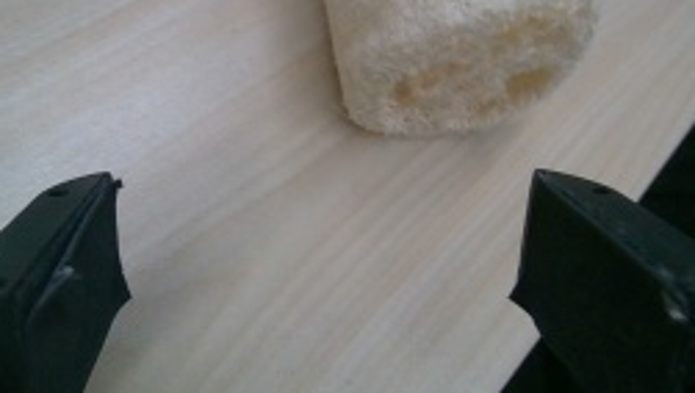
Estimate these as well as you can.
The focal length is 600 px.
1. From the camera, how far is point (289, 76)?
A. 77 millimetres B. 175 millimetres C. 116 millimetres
B
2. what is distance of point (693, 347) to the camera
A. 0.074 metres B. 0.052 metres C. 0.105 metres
A
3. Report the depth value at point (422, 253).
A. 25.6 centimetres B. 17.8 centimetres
B
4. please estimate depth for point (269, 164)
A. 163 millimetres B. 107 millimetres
A
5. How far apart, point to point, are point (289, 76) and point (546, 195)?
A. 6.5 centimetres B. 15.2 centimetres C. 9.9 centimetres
C
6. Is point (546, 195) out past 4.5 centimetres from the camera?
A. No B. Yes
B
